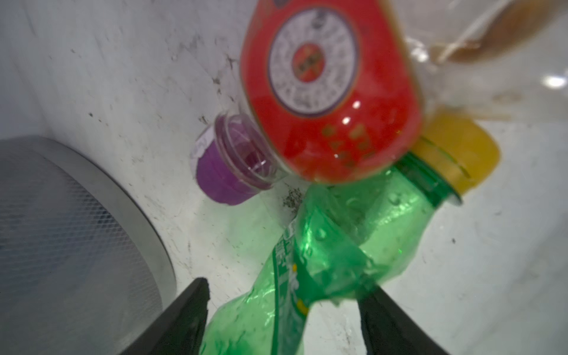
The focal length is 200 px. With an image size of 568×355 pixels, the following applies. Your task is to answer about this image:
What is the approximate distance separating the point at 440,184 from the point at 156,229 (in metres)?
0.191

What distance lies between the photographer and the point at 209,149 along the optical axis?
0.231 ft

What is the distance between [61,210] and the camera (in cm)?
12.6

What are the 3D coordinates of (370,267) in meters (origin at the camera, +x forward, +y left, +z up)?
(0.069, -0.031, -0.031)

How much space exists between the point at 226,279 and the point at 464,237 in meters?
0.159

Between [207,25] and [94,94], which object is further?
[94,94]

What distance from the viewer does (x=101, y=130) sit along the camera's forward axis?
0.460 ft

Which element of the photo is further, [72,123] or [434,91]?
[72,123]

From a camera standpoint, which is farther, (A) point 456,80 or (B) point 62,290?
(B) point 62,290

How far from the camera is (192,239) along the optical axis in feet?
0.518

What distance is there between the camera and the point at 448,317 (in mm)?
117

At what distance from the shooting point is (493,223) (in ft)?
0.298

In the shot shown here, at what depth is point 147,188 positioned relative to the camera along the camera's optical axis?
15.0 cm

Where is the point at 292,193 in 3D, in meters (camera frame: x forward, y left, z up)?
(0.115, -0.007, -0.012)

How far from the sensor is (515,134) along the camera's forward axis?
0.076 m

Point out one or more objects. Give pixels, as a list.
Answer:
- red bottle (332,98)

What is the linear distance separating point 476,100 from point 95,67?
0.196m

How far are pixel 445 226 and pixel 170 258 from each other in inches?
7.89
